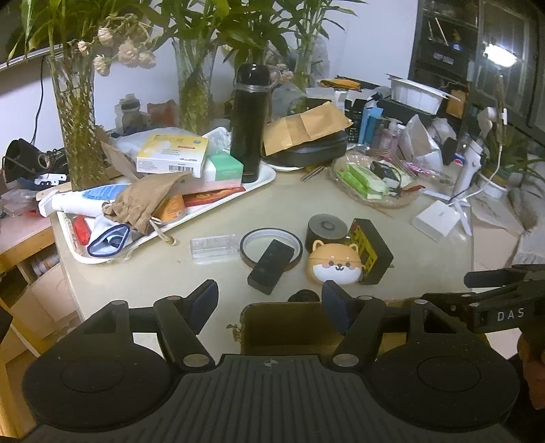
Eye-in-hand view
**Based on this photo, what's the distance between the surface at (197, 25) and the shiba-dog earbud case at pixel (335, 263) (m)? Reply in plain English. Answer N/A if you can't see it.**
Straight line: 0.498 m.

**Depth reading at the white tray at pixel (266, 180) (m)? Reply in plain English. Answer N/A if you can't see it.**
Estimated at 0.505 m.

